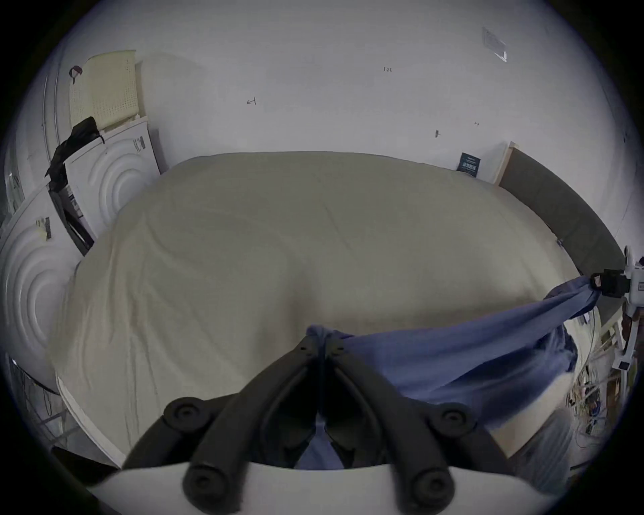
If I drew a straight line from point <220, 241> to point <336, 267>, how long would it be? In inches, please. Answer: 8.9 inches
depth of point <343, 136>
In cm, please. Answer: 82.3 centimetres
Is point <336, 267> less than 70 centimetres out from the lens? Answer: yes
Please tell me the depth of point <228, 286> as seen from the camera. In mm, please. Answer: 267 millimetres
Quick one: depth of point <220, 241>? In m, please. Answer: 0.333 metres
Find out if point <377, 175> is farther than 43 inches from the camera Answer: no
